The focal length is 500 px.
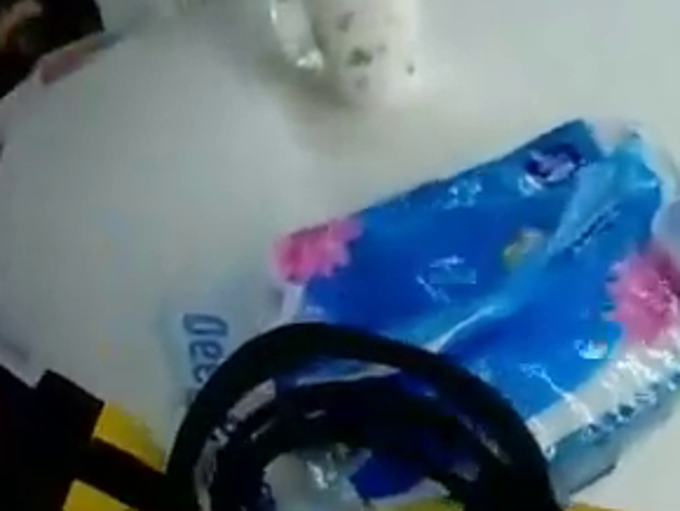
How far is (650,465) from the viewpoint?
4.81 inches

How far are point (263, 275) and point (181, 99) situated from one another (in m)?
0.20

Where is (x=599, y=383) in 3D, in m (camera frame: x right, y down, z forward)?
(0.075, 0.039, 0.129)

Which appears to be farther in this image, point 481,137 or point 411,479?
point 481,137

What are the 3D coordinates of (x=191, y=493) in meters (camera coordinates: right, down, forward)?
(-0.046, 0.064, 0.125)

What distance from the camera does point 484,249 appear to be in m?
0.16

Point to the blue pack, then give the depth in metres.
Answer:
(535, 270), 0.133 metres

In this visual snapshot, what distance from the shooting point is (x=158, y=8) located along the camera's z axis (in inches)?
57.43

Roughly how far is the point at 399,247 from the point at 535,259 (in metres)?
0.05

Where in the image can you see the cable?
(348, 387)

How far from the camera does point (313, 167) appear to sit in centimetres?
24.3

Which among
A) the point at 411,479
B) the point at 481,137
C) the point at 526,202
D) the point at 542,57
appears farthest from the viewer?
the point at 542,57

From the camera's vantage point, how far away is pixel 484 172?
187mm

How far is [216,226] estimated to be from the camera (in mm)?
235

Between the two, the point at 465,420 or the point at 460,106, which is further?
the point at 460,106

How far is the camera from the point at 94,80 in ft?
1.34

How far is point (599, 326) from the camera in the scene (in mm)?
137

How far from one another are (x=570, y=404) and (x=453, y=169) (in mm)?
124

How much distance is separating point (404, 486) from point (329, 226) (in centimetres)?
9.6

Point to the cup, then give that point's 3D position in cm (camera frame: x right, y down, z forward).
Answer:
(359, 1), at (0.2, -11.5, 20.8)
